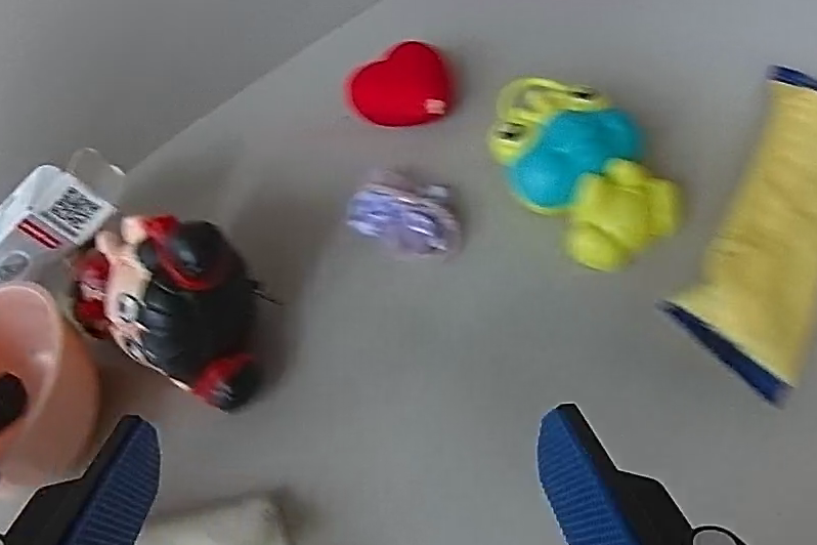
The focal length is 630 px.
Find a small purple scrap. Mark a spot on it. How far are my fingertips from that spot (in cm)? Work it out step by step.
Where the fingertips would meet: pixel (351, 434), depth: about 12.9 cm
Small purple scrap: pixel (403, 213), depth: about 23.3 cm
Forward = object depth - fingertip depth = 23.3 - 12.9 = 10.4 cm
Right of the fingertips: about 2.0 cm
Down from the fingertips: about -5.4 cm
Straight-line distance = sqrt(forward^2 + right^2 + down^2) = sqrt(10.4^2 + 2.0^2 + (-5.4)^2) = 11.9 cm
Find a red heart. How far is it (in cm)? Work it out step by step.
Position in the image: (403, 83)
Edges: (359, 117), (451, 62)
Size in the image = sqrt((451 - 359)^2 + (117 - 62)^2) = 107 px
Actual size: about 4.9 cm
Distance from the camera = focal length * actual size / size in the image = 630 * 4.9 / 107 = 28.9 cm
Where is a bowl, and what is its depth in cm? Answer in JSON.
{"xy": [4, 377], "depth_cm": 21.9}
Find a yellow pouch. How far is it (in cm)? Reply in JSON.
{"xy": [778, 229], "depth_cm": 17.2}
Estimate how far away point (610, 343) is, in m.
0.194
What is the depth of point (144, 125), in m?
0.328
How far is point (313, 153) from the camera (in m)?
0.296
